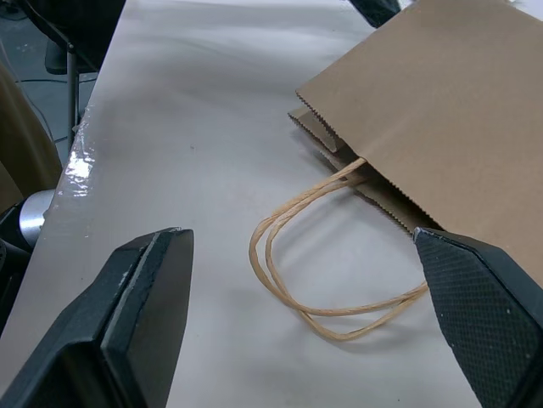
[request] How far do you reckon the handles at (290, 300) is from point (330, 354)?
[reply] They're about 1.1 inches apart.
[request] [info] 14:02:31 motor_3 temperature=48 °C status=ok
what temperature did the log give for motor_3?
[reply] the log gave 48 °C for motor_3.
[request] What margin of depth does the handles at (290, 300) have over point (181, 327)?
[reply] About 2.8 inches.
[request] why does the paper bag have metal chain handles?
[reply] it doesn't, the bag's handles look like cord rather than metal chain.
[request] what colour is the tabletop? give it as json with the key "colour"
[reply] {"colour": "white"}
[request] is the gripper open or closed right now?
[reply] it's open
